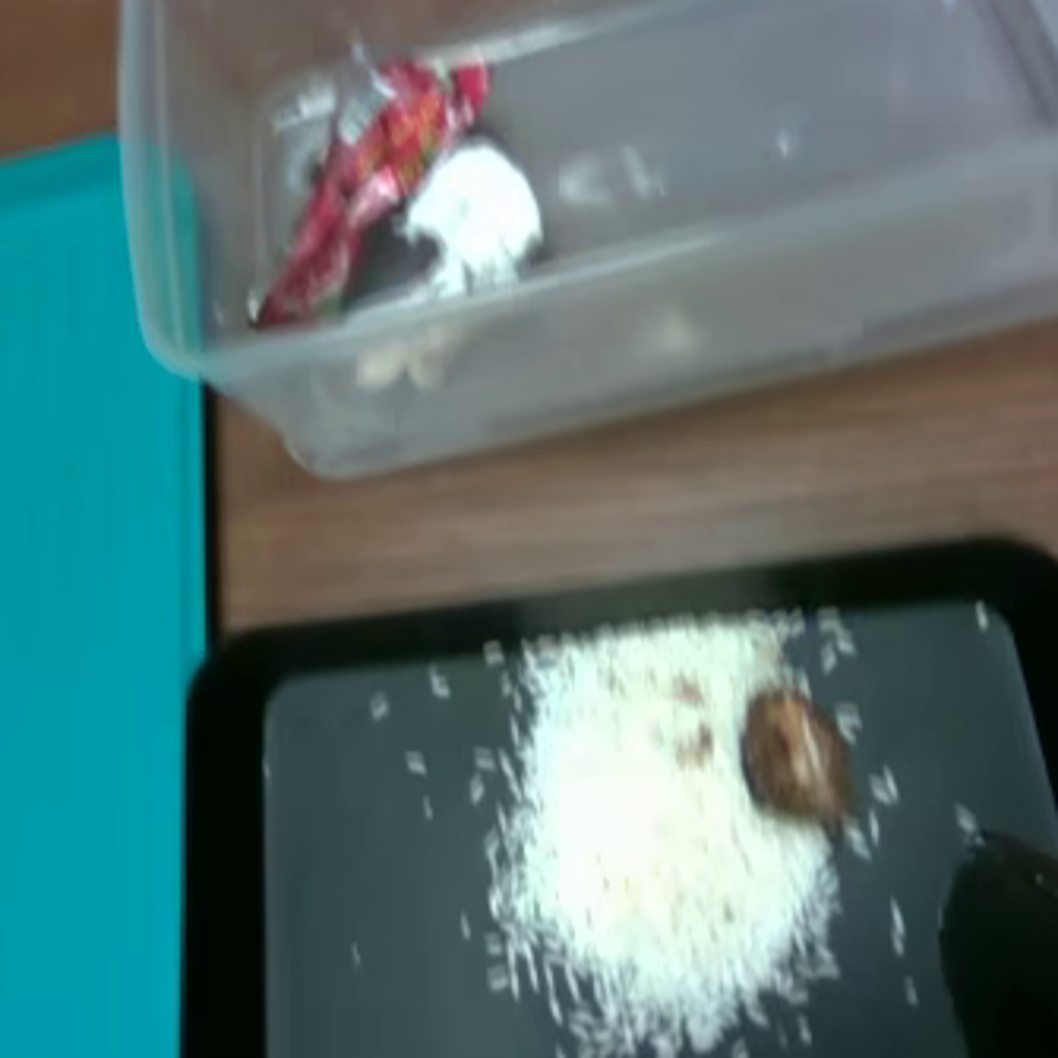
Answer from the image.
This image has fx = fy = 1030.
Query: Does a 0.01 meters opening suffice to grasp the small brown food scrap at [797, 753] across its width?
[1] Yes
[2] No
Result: 2
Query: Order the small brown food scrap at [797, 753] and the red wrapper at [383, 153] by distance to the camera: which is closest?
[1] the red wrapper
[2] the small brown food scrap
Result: 2
